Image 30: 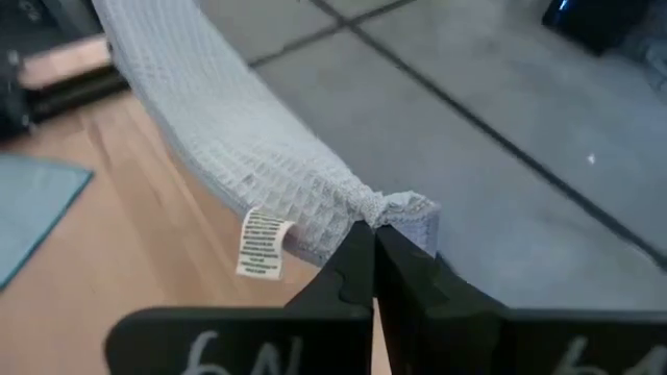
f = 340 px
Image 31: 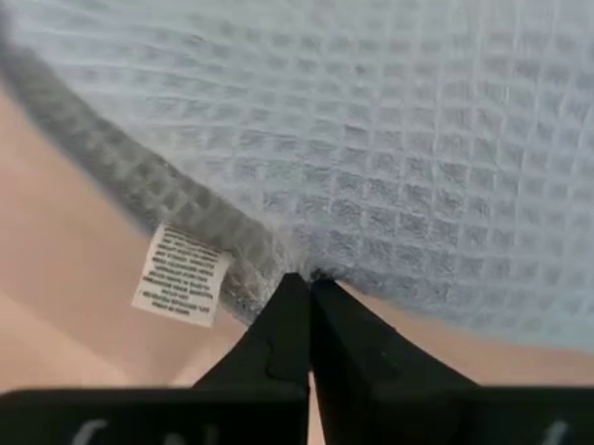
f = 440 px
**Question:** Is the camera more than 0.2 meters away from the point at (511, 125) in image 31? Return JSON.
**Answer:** {"estimate": false}

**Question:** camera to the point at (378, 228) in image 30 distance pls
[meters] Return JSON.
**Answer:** {"estimate_m": 0.10}

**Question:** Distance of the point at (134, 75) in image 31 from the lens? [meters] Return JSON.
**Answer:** {"estimate_m": 0.12}

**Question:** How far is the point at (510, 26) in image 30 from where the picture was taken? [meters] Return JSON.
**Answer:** {"estimate_m": 2.42}

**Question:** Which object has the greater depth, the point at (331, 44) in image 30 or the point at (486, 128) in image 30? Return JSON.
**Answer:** {"estimate": "point at (331, 44) in image 30"}

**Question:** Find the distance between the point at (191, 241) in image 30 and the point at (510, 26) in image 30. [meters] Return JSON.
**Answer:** {"estimate_m": 2.74}

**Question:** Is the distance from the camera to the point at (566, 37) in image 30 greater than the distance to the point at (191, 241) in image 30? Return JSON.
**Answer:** {"estimate": true}

